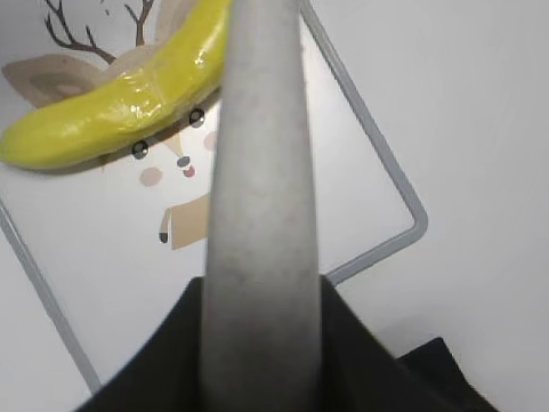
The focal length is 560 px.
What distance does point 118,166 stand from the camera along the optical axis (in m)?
0.334

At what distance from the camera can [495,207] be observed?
0.329 m

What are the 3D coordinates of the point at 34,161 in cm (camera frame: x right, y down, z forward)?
(-13.3, -2.5, 31.0)

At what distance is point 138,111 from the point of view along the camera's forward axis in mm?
305

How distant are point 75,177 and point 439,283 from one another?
22.5 cm

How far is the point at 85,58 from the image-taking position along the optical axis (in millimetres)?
335

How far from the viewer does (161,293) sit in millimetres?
333

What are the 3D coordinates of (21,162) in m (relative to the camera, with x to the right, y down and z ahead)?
(-0.141, -0.024, 0.311)

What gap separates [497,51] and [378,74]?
6.9 cm

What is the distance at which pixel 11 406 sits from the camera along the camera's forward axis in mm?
342

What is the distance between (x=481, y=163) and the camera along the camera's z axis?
1.082 ft

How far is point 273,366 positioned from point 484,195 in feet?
0.905

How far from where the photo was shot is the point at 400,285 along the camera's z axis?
1.091 ft

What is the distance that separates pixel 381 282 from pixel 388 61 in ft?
0.429

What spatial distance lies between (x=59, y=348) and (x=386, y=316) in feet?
0.650

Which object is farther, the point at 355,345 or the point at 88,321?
the point at 88,321

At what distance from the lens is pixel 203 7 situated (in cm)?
30.6

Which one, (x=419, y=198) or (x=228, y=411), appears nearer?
(x=228, y=411)

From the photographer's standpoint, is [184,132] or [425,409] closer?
[425,409]

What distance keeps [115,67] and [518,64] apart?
0.774ft

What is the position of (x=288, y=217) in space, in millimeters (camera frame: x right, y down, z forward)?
(2, 2, 88)
